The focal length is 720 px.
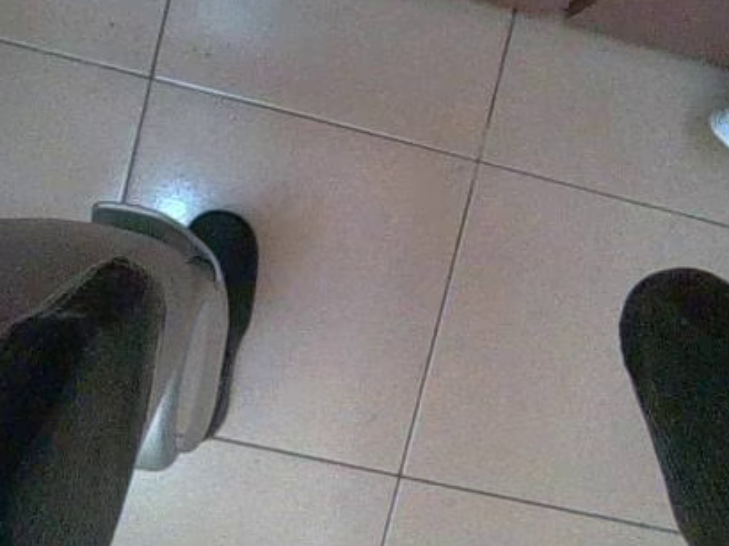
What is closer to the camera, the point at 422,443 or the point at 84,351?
the point at 84,351

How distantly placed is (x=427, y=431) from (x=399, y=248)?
0.17m

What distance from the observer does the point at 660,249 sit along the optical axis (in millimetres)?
669

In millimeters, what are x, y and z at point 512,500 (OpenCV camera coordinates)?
(139, 214, 685)

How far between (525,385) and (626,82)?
0.29 metres

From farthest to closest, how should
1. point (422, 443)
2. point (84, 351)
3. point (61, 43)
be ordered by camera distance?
point (422, 443) > point (61, 43) > point (84, 351)

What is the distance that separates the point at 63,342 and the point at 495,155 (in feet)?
1.96

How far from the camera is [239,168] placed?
2.013 ft

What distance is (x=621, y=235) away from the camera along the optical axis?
66.5 centimetres

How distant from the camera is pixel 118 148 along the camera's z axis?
0.59 meters

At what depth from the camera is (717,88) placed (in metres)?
0.65

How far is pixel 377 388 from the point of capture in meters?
0.65

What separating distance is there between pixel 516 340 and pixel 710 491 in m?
0.60

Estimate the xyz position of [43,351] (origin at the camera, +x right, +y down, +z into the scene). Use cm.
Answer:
(-3.3, 0.8, 7.1)

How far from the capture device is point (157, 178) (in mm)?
611

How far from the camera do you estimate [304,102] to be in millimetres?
610

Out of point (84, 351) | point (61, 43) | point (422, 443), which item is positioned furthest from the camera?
point (422, 443)

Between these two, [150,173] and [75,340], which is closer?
[75,340]

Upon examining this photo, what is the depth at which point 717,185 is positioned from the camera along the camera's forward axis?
2.178 feet

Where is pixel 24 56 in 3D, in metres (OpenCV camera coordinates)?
(-0.283, -0.180, 0.574)

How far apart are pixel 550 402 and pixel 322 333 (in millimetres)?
224

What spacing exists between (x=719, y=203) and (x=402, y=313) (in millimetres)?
306

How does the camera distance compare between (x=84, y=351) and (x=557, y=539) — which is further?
(x=557, y=539)
